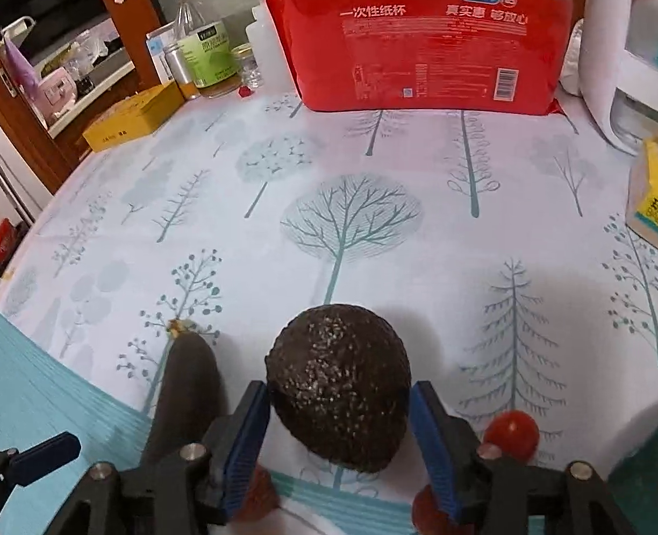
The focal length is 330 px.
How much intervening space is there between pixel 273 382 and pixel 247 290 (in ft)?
0.331

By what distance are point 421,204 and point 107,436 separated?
27.2 centimetres

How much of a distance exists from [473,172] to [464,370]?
0.160m

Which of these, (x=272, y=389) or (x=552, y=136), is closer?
(x=272, y=389)

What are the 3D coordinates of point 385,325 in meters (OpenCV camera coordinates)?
(0.022, 0.023, 0.127)

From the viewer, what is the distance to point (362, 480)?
13.0 cm

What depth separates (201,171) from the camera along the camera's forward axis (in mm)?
308

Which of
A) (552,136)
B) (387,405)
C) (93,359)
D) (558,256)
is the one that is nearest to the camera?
(387,405)

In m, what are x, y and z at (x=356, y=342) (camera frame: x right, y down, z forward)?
(0.010, 0.027, 0.114)

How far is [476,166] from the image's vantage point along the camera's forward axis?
23.9cm

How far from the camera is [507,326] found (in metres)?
0.160

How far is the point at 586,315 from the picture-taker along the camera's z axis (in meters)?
0.151

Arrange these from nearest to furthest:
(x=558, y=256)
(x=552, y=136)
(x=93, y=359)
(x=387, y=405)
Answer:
(x=387, y=405)
(x=558, y=256)
(x=93, y=359)
(x=552, y=136)

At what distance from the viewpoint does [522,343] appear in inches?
5.99

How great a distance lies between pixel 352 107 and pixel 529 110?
19.1cm

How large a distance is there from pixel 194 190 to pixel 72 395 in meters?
0.213

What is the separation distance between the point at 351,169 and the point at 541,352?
193 millimetres

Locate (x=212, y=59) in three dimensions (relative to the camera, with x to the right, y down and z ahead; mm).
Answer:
(-169, -307, 389)

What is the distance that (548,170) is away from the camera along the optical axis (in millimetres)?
225

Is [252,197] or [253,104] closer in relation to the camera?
[252,197]

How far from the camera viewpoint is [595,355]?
0.136 metres

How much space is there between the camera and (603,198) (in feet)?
0.651

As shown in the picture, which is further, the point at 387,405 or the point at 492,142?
the point at 492,142
